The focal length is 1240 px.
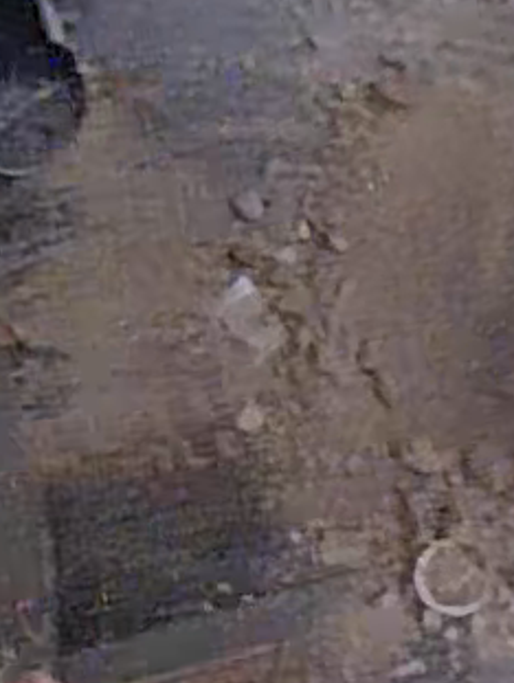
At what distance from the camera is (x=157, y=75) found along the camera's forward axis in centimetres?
46.7

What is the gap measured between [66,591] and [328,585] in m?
0.087

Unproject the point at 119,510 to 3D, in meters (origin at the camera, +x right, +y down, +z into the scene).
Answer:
(-0.046, 0.057, 0.413)

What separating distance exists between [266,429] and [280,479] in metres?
0.018

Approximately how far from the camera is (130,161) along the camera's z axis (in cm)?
45.5

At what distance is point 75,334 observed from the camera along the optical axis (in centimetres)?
43.5

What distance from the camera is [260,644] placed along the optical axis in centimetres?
40.3

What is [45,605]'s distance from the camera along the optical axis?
0.400 metres

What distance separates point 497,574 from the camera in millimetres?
403

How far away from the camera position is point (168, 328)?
434 millimetres

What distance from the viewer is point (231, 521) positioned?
412 mm

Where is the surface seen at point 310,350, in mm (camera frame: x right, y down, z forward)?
(18, 4, 424)

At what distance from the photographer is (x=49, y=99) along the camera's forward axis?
0.454 metres

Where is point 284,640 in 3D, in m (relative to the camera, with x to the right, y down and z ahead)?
(0.009, 0.099, 0.403)

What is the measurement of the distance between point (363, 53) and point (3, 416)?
0.617 ft

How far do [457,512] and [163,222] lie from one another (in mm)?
146

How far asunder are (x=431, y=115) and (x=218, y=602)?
7.57 inches
